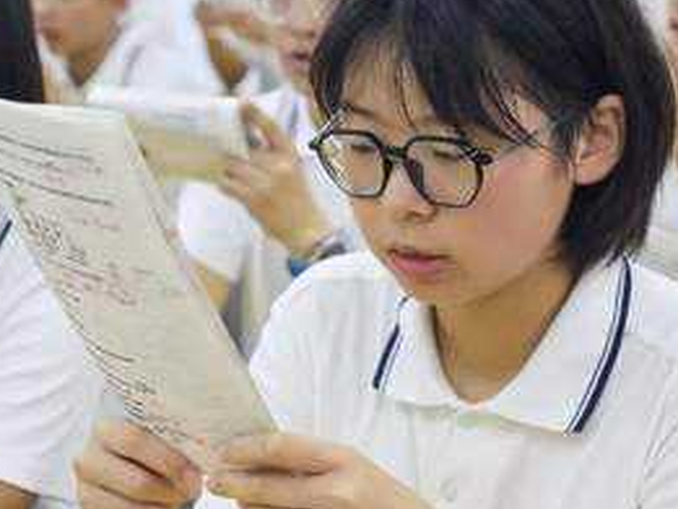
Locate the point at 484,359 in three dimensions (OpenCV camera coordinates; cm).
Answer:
(11, 8, 133)

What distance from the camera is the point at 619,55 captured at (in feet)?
3.98

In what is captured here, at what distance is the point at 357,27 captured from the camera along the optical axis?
1.20 meters

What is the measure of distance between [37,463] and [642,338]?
661 millimetres

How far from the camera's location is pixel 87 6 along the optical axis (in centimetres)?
382

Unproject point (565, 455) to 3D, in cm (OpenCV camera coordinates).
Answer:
(17, 15, 127)

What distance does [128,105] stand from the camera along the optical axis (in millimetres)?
2091

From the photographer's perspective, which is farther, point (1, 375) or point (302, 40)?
point (302, 40)

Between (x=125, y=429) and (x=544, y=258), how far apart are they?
13.8 inches

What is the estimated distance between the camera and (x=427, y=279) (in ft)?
3.96

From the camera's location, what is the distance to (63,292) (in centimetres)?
99

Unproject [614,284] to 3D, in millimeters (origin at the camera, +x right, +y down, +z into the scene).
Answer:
(209, 23, 1289)

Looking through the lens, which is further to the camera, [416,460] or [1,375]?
[1,375]

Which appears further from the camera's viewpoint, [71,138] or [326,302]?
[326,302]

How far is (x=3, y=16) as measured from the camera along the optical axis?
5.72 feet

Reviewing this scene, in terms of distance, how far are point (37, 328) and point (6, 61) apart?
0.29 meters

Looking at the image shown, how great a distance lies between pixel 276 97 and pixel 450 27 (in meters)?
1.57

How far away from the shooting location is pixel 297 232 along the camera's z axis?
2.14 m

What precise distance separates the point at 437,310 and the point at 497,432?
0.12 m

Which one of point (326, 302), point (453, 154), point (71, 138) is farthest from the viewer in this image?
point (326, 302)

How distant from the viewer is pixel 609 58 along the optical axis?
1205mm

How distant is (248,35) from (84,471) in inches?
114

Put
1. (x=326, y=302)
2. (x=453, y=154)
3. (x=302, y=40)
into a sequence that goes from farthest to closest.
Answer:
1. (x=302, y=40)
2. (x=326, y=302)
3. (x=453, y=154)
